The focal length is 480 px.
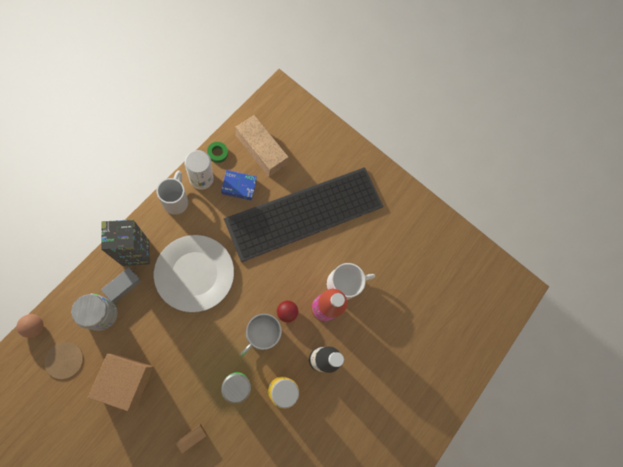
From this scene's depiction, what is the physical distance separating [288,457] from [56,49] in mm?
2060

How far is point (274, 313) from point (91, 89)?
1549 millimetres

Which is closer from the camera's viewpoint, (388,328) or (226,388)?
(226,388)

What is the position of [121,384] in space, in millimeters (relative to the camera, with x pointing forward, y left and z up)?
(1081, 429, -342)

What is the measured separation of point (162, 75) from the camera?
2.24 m

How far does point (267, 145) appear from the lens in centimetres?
132.4

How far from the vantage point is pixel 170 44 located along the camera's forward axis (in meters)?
2.29

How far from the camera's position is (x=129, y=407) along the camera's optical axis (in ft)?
3.53

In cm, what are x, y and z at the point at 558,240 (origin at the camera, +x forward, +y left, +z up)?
(231.8, -119.6, -3.2)

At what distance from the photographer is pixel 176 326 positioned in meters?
1.22

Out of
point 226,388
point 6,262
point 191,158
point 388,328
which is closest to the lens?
point 226,388

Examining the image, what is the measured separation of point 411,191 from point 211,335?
697mm

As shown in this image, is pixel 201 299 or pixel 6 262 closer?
pixel 201 299

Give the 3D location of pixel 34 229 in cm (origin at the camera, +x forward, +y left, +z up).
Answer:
(198.8, 114.9, 1.8)

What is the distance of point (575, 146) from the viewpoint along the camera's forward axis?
246.8 centimetres

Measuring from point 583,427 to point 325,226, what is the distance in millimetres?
1639

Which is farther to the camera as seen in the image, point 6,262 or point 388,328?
point 6,262

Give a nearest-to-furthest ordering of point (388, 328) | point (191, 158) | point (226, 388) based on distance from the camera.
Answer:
point (226, 388)
point (191, 158)
point (388, 328)

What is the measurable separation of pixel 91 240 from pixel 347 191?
4.002 feet

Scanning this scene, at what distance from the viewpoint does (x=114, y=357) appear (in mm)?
1093

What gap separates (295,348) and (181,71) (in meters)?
1.58

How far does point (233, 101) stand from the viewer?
2.26 meters

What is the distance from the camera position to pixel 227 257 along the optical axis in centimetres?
127.0
